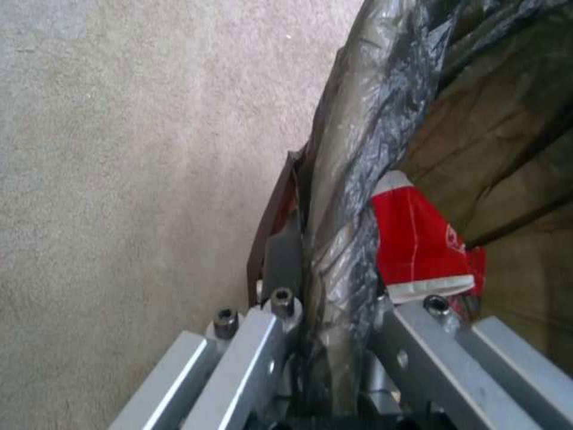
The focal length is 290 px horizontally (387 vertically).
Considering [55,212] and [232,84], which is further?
[232,84]

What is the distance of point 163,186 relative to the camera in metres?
0.313

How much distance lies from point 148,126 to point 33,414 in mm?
221

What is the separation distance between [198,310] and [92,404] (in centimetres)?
10.7

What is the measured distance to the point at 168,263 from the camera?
302 mm

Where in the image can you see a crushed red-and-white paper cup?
(418, 239)

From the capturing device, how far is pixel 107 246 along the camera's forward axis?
11.19 inches

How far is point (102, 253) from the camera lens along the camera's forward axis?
282 mm

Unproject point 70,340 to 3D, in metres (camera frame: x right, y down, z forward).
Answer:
(-0.195, 0.083, 0.261)

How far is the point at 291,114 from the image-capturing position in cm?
38.6

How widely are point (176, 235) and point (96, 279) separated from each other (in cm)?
7.9

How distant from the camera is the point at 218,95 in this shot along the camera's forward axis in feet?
1.157

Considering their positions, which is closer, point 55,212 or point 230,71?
point 55,212

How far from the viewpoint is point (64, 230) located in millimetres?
274

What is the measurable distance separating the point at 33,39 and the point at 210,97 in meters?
0.175

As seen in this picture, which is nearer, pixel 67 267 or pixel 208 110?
pixel 67 267

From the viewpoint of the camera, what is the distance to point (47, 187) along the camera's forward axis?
273 millimetres

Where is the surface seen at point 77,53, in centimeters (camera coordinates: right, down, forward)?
(-21.8, -12.9, 30.1)
